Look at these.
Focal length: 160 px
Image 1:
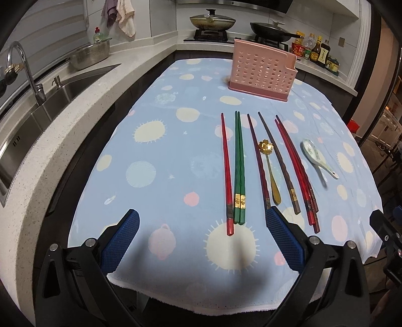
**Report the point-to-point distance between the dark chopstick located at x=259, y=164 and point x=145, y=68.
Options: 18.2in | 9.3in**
18.2in

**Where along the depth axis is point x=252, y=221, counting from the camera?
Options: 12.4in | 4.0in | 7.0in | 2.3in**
7.0in

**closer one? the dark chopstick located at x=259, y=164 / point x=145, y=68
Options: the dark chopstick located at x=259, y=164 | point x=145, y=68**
the dark chopstick located at x=259, y=164

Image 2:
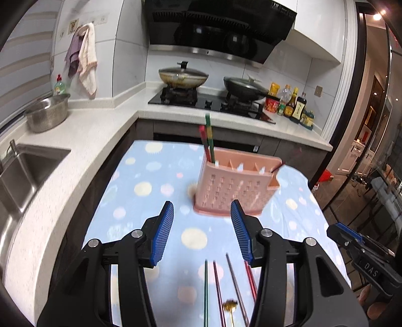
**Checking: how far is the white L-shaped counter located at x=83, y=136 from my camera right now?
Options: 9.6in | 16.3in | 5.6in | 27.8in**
16.3in

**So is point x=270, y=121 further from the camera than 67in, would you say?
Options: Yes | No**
No

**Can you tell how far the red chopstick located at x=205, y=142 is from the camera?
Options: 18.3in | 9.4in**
9.4in

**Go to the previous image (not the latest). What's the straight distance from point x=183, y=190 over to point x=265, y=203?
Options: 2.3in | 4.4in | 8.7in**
4.4in

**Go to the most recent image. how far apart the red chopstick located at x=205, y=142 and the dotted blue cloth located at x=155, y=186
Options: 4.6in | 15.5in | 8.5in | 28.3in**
8.5in

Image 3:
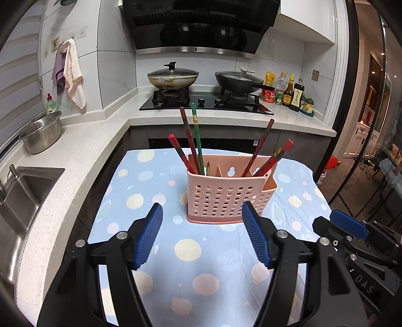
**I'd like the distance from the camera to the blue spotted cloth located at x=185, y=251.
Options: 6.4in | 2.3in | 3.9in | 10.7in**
10.7in

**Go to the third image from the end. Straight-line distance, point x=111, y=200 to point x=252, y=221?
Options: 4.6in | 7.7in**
7.7in

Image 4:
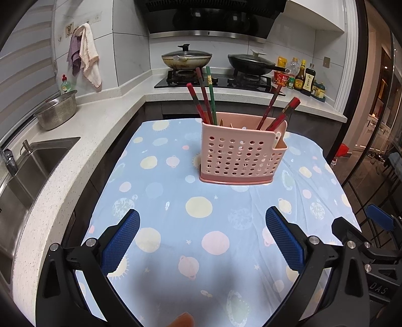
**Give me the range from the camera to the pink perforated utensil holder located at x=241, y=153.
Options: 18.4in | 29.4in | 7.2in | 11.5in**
11.5in

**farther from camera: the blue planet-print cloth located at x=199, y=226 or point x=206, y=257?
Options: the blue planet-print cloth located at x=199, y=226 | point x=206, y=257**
the blue planet-print cloth located at x=199, y=226

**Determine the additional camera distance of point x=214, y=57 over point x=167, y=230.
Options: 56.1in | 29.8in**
29.8in

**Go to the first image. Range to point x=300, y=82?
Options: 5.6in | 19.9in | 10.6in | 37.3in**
19.9in

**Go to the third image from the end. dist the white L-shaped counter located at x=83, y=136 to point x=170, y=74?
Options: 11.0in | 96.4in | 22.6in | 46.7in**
22.6in

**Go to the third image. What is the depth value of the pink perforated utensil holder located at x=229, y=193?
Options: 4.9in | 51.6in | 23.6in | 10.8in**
10.8in

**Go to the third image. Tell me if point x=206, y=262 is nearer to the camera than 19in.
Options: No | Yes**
Yes

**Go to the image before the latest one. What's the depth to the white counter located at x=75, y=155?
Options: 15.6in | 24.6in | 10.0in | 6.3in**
15.6in

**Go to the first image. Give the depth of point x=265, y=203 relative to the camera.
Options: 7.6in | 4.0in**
7.6in

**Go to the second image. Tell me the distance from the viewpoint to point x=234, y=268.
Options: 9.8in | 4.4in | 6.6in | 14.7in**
9.8in

